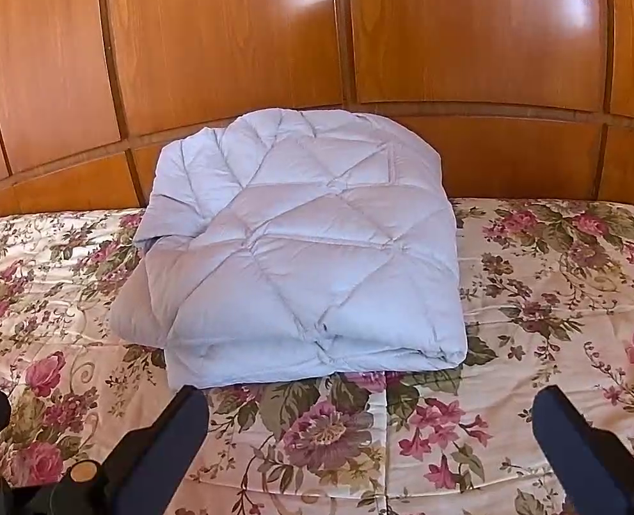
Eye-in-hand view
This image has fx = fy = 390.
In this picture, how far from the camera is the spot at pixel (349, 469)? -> 22.1 cm
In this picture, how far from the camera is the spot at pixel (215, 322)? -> 25.8 cm
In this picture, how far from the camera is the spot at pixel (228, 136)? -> 39.3 cm
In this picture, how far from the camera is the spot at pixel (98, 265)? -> 53.3 cm
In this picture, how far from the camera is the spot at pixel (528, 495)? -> 17.6 cm
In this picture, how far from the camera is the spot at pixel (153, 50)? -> 53.5 cm
